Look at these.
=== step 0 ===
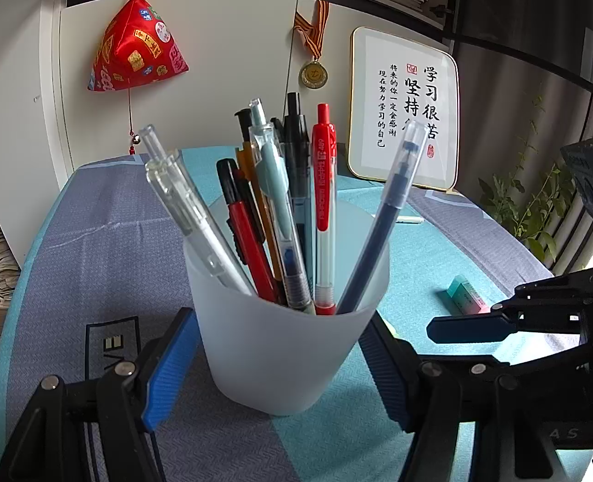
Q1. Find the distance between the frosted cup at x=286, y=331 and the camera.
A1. approximately 80 millimeters

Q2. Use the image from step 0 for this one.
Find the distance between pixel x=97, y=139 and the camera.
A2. approximately 480 millimeters

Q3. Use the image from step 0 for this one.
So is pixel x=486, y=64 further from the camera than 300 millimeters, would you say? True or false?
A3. true

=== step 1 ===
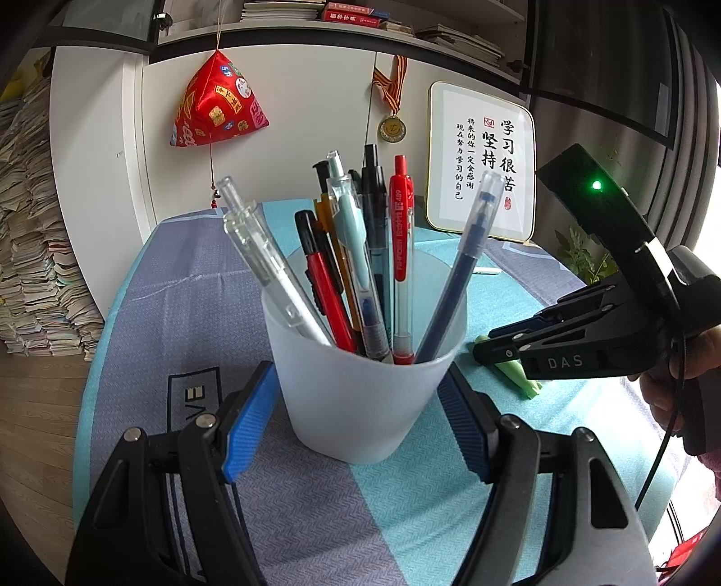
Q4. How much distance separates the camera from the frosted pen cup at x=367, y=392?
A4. approximately 84 millimeters

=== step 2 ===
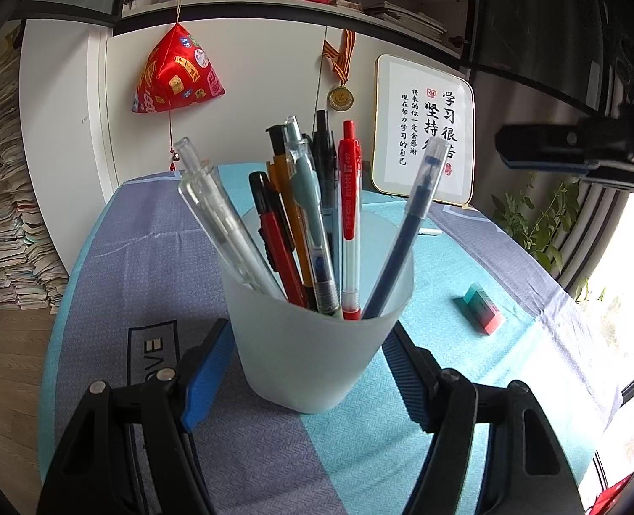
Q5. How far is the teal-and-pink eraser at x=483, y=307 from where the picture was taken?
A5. approximately 192 millimeters

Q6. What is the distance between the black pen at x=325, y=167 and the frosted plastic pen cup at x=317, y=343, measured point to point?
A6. approximately 69 millimeters

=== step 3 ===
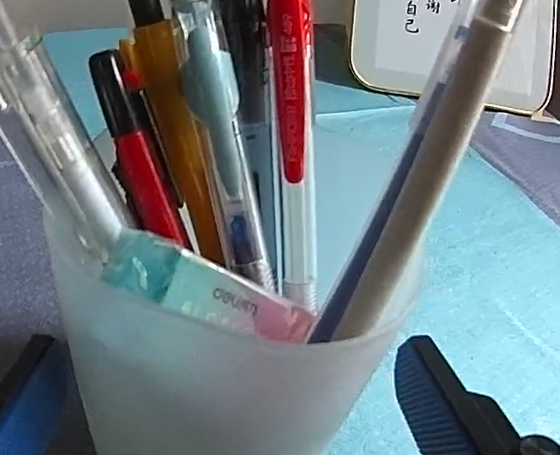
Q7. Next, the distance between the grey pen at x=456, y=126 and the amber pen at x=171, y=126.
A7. approximately 55 millimeters

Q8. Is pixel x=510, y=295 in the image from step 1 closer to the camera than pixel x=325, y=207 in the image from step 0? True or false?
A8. false

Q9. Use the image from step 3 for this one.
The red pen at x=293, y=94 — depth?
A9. approximately 106 millimeters

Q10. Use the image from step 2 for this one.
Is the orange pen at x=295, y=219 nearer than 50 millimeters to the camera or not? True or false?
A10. false

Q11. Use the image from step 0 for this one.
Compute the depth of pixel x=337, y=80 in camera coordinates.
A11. approximately 619 millimeters

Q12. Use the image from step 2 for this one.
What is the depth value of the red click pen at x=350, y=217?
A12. approximately 105 millimeters

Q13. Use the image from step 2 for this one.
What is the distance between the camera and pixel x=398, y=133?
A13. approximately 350 millimeters

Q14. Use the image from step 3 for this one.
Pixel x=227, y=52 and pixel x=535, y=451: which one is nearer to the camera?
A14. pixel x=535, y=451

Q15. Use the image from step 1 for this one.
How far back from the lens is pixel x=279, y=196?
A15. approximately 597 millimeters

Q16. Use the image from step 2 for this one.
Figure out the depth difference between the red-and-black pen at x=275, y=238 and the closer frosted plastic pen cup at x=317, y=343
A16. approximately 22 millimeters

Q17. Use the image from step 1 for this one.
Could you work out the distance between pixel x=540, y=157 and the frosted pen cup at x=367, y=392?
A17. approximately 994 millimeters

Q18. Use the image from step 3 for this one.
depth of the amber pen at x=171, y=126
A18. approximately 101 millimeters

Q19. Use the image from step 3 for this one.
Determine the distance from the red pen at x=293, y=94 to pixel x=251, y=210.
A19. approximately 26 millimeters

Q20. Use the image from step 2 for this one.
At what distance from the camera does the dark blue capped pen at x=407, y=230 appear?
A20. approximately 91 millimeters

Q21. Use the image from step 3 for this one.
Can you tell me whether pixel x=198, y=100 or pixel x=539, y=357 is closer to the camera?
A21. pixel x=198, y=100

